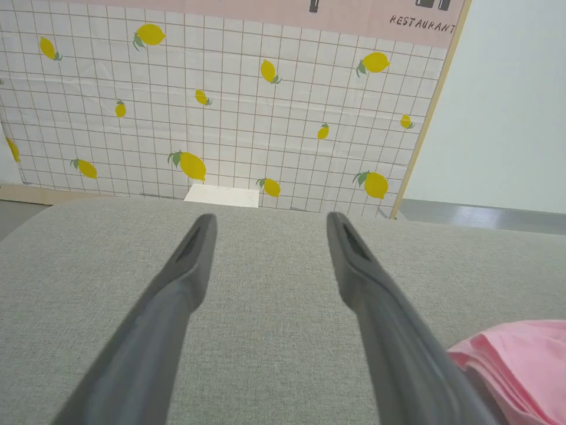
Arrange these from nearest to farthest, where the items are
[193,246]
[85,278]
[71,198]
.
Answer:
[193,246], [85,278], [71,198]

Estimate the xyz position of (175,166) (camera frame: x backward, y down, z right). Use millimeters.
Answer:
(-888, -146, -344)

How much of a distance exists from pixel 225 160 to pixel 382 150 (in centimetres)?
48.0

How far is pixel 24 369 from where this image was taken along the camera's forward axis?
187 mm

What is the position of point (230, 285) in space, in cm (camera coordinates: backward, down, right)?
(-27.9, 7.1, -5.2)

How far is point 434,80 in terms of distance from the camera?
0.806 meters

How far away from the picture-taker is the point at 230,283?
0.925ft

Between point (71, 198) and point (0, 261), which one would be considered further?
point (71, 198)

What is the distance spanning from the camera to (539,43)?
934 mm

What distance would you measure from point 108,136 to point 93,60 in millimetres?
211

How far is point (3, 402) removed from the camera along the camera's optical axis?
167mm

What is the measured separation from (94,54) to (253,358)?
865 millimetres

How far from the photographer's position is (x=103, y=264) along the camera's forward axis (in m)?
0.285

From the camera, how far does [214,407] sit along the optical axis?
18.8 centimetres

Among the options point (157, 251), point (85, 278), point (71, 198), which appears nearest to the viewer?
point (85, 278)

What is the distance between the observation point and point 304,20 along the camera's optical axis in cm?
71.1

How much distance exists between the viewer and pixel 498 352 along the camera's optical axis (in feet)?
0.663

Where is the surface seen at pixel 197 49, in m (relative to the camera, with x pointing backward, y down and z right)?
(-0.723, -0.427, -0.224)

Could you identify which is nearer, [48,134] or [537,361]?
[537,361]

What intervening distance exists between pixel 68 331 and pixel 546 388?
33.8 centimetres

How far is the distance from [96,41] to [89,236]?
652 mm

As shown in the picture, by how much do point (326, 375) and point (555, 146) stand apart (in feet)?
4.557
